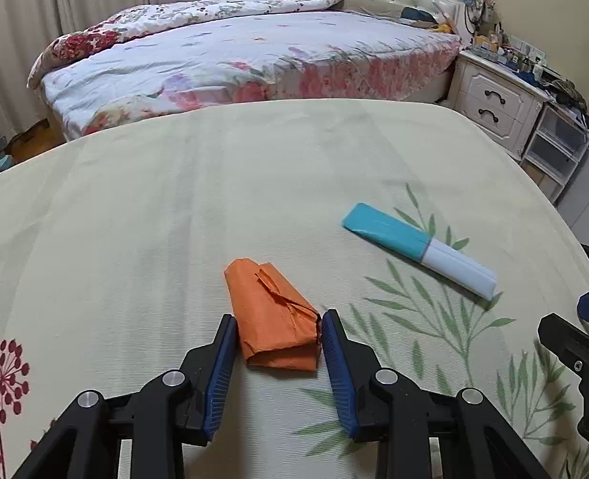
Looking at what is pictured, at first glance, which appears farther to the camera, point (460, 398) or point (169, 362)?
point (169, 362)

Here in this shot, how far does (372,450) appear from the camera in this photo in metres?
0.091

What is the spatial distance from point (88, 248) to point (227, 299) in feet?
0.325

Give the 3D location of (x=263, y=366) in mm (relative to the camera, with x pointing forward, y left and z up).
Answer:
(114, 12, -53)

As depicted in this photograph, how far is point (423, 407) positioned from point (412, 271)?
95 mm

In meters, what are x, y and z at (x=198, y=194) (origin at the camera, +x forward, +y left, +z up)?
(0.181, 0.061, 0.029)

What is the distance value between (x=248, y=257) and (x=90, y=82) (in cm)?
59.2

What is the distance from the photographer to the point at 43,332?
4.33 inches

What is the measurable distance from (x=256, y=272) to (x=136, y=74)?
46.9 cm

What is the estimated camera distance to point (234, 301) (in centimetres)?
12.5

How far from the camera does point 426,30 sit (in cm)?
113.0

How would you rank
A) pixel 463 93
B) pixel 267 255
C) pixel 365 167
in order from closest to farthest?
pixel 267 255 → pixel 365 167 → pixel 463 93

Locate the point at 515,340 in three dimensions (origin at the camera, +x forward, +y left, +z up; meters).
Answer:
(0.120, -0.122, -0.053)

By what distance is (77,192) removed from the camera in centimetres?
18.3

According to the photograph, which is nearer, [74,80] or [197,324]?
[197,324]

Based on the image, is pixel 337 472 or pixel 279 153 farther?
pixel 279 153

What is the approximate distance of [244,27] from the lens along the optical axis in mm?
722

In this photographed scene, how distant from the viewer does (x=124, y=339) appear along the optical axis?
0.380ft

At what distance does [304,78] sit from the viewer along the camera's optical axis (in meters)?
0.501

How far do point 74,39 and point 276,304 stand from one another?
113.0cm

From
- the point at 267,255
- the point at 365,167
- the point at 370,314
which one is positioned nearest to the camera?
the point at 370,314

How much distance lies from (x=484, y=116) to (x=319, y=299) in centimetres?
165.5

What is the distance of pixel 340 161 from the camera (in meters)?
0.208
